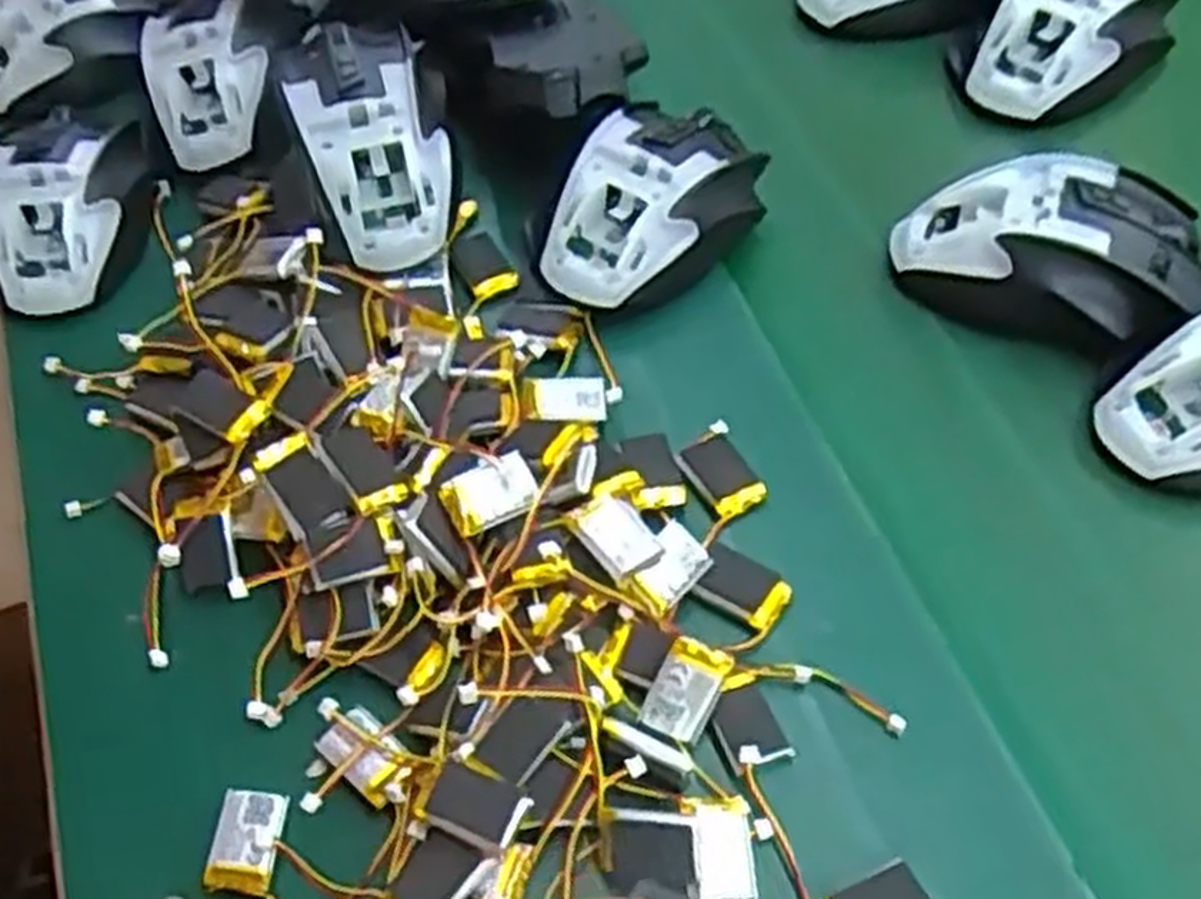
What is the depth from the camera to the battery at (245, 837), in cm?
36.3
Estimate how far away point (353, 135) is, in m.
0.452
